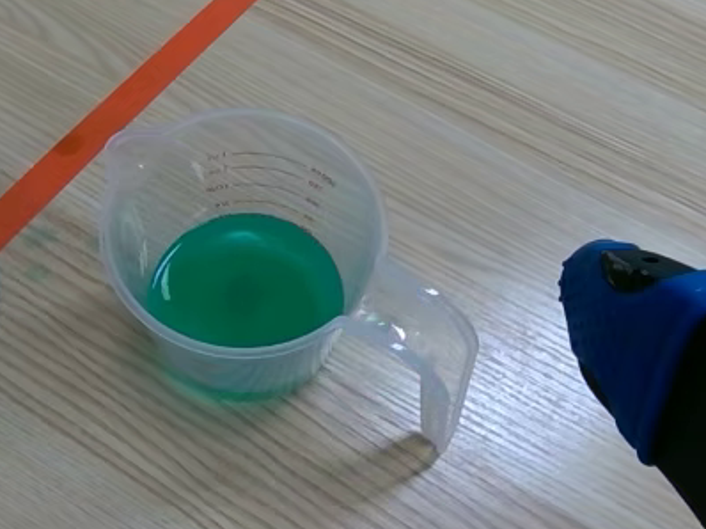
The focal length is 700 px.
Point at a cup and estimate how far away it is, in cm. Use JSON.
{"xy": [192, 171], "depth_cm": 26.1}
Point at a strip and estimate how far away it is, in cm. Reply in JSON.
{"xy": [80, 144], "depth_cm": 34.1}
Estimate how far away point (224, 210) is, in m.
0.28
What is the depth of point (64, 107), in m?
0.35
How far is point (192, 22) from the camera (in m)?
0.39
